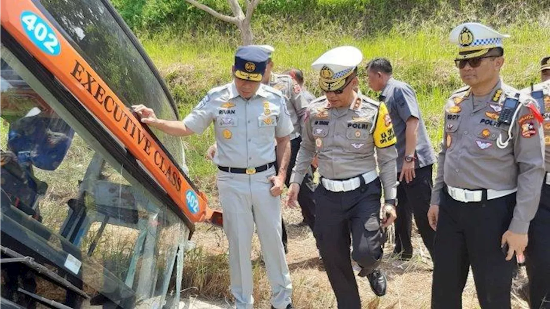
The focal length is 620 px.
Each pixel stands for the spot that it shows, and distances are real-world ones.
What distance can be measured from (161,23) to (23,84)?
1309 cm

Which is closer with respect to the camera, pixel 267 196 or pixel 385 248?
pixel 267 196

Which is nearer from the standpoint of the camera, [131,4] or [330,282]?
[330,282]

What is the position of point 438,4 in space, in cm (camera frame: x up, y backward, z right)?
(300, -1241, 326)

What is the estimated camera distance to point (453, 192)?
9.74 feet

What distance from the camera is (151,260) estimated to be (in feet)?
9.12

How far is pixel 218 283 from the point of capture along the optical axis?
13.0ft

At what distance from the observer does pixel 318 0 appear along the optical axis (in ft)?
44.0

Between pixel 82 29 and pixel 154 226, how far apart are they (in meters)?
0.90

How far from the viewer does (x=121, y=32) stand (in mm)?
3107

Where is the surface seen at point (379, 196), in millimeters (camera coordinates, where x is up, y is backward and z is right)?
(-236, -3465, 585)

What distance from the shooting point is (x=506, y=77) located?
8.52 metres

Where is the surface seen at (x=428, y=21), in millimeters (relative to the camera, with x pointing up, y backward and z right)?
(2535, -11859, 2937)

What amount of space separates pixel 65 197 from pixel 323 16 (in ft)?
37.0

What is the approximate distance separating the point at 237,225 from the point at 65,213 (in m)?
1.54

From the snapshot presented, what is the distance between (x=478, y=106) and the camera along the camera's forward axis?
2.87 m

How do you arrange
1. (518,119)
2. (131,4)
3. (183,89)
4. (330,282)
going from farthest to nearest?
1. (131,4)
2. (183,89)
3. (330,282)
4. (518,119)

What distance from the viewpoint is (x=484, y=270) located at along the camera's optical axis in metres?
2.88

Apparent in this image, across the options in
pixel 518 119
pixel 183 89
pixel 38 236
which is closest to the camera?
pixel 38 236

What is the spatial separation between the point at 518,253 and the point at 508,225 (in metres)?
0.13

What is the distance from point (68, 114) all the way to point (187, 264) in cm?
202

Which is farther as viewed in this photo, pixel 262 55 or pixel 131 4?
pixel 131 4

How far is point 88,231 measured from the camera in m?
2.39
